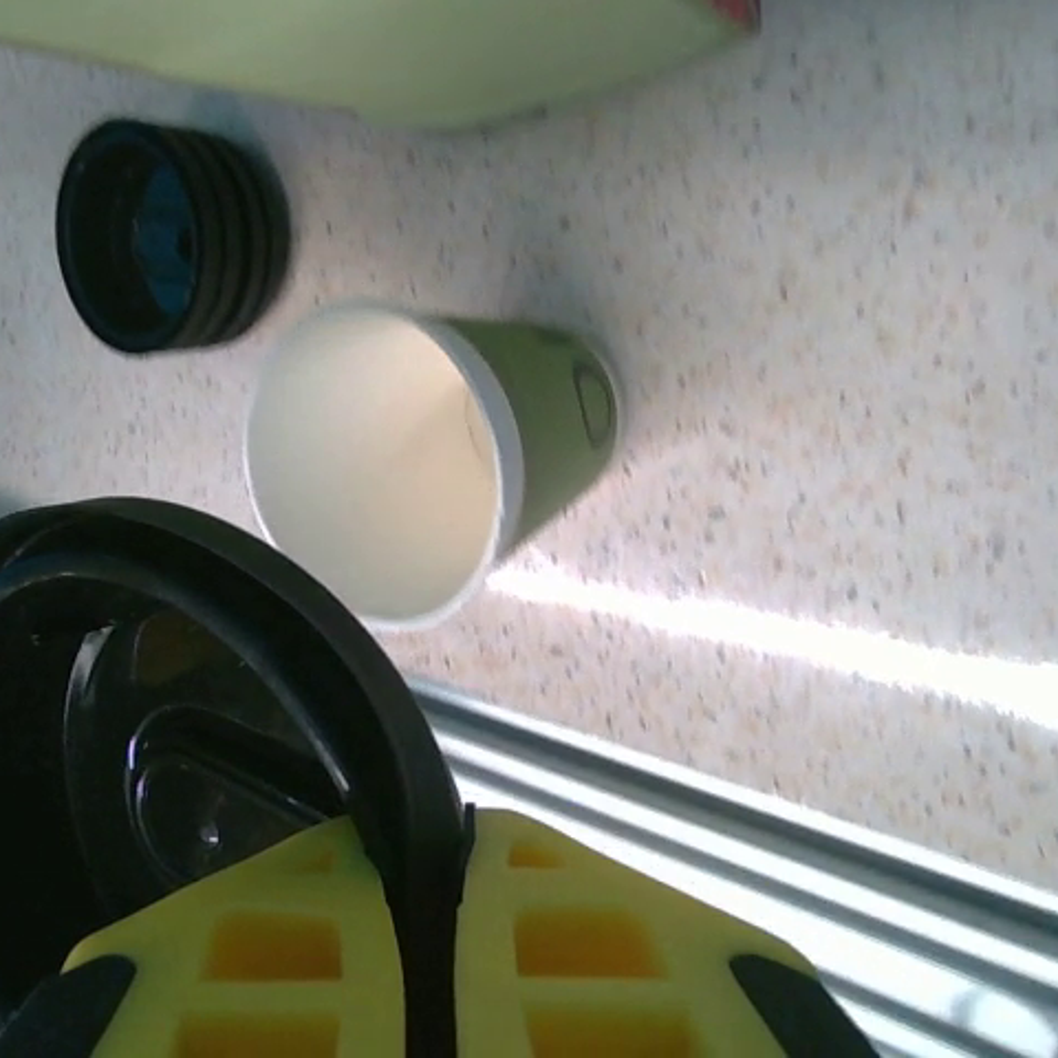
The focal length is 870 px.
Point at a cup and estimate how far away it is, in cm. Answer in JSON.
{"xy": [415, 441], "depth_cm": 30.8}
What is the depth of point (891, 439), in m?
0.25
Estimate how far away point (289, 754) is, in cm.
10.9
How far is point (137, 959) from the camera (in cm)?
6.3
